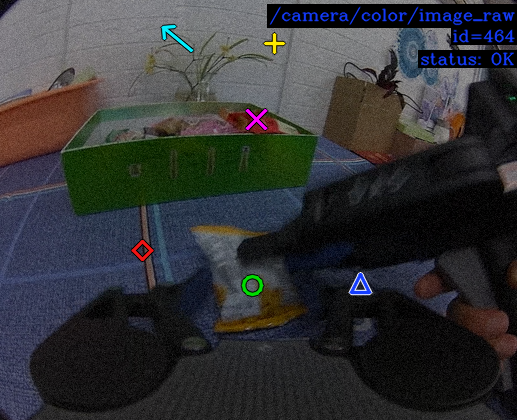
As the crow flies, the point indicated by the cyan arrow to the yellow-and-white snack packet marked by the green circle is 667 mm.
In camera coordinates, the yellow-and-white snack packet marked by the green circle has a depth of 139 mm.
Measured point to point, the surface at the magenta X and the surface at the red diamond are 176 mm apart.
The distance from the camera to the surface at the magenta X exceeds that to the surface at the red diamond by 73 mm.
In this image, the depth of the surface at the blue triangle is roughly 183 mm.
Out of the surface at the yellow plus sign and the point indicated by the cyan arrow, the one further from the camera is the surface at the yellow plus sign.
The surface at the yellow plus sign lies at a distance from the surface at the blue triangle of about 718 mm.
